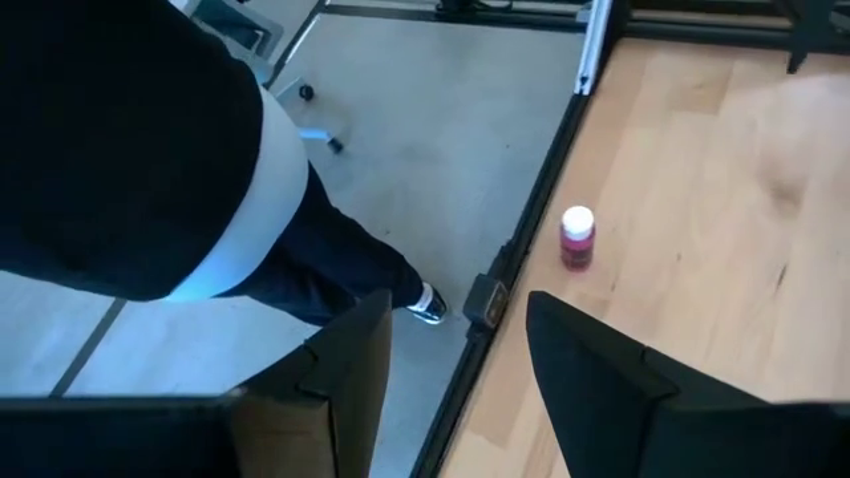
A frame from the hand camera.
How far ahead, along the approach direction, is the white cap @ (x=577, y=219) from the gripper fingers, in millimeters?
282

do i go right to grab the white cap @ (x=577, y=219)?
yes

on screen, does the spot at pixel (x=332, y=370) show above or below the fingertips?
below

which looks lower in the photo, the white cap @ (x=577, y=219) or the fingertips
the fingertips

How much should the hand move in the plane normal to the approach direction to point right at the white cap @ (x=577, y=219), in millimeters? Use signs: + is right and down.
[131, 70]

